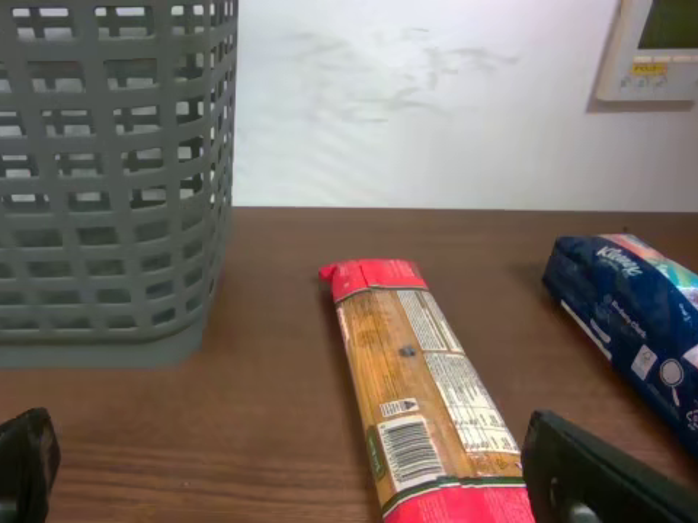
lateral correction for the blue Kleenex pack near column 671, row 329: 0.253m to the right
forward gap from the gripper tips along the approach axis to the blue Kleenex pack near column 671, row 329: 0.195m
